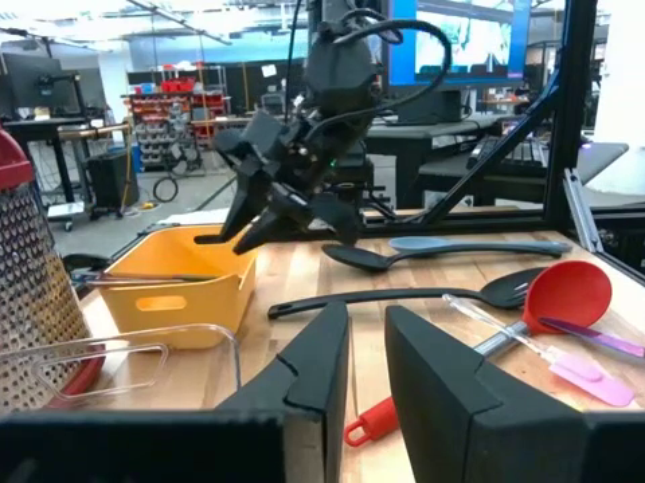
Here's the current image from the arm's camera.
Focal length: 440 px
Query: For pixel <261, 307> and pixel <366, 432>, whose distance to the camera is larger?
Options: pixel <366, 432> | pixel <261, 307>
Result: pixel <261, 307>
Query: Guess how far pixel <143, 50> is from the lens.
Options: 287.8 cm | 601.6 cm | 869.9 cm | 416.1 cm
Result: 416.1 cm
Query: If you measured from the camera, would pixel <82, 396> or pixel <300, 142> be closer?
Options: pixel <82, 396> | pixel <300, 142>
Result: pixel <82, 396>
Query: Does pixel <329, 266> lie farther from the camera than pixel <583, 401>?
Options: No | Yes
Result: Yes
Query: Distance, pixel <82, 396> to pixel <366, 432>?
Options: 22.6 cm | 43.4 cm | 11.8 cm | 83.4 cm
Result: 22.6 cm
